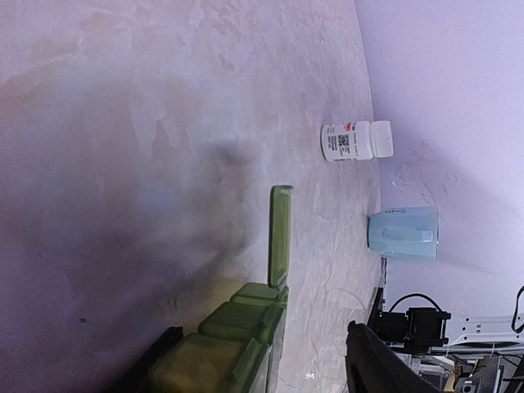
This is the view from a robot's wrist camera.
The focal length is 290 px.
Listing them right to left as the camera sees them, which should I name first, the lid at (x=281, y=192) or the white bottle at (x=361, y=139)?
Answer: The white bottle.
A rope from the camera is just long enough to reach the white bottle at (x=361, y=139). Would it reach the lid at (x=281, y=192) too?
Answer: Yes.
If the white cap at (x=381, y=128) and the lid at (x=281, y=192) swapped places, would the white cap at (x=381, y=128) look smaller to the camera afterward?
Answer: No.
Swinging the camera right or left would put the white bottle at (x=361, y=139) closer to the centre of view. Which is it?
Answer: Right.
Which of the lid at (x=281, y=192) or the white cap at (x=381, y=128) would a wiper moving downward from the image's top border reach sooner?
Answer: The white cap.
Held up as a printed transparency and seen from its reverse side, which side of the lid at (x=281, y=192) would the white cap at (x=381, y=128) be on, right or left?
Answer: Left.
